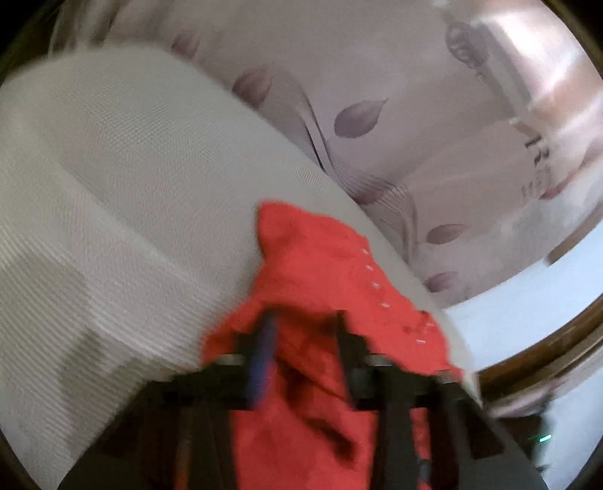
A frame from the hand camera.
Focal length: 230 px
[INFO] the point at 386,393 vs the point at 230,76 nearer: The point at 386,393
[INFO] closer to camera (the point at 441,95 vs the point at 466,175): The point at 441,95
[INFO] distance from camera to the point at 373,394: 2.7 in
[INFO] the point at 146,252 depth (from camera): 4.4 in
